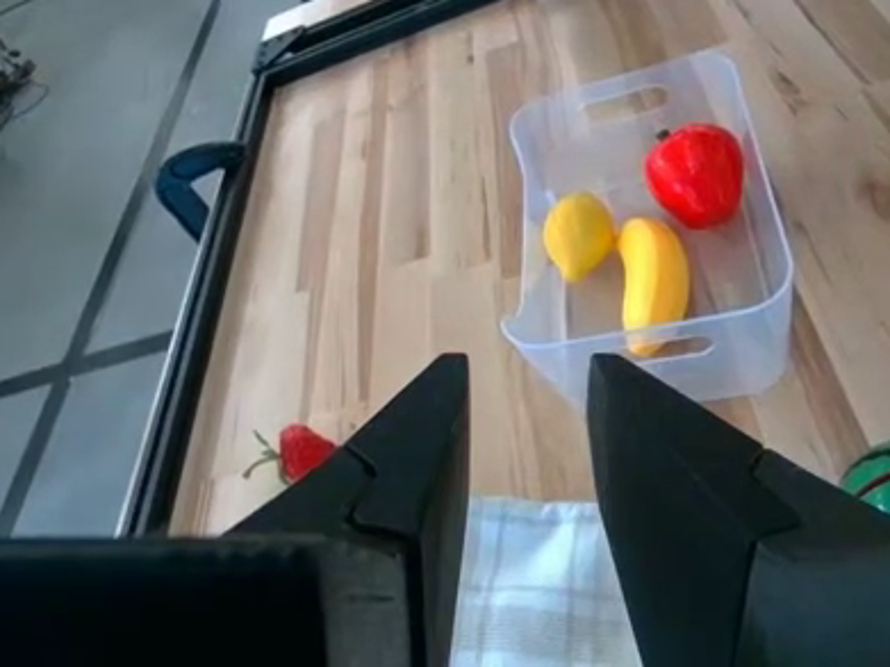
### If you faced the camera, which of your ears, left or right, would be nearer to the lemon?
left

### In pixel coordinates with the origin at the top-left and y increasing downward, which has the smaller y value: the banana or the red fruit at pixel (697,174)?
the red fruit

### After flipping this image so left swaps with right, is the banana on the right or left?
left

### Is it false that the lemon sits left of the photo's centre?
yes

